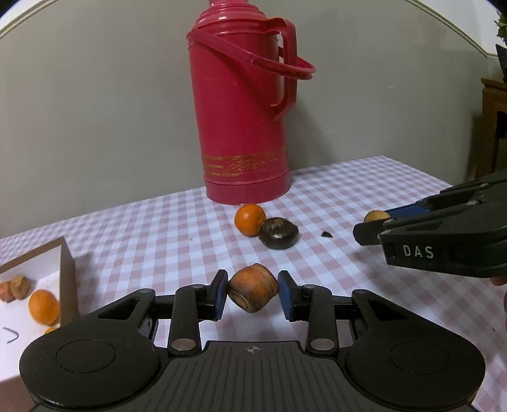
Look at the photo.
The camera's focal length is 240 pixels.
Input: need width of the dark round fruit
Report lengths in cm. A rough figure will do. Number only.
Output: 4
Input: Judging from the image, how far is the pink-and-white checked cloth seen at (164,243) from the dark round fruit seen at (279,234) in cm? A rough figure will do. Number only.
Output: 15
